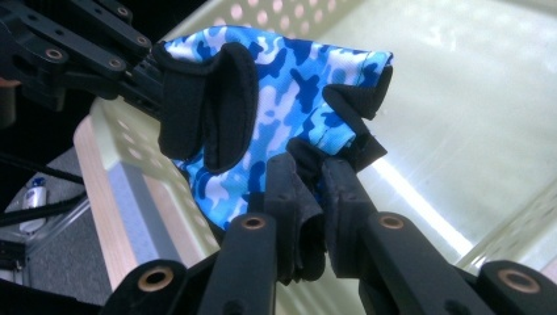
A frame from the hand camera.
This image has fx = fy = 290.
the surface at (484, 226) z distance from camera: 5.7 in.
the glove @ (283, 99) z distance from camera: 4.5 in.
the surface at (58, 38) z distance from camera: 4.9 in.
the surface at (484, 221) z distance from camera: 5.8 in.
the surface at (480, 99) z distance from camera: 6.9 in.
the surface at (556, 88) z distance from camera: 6.4 in.
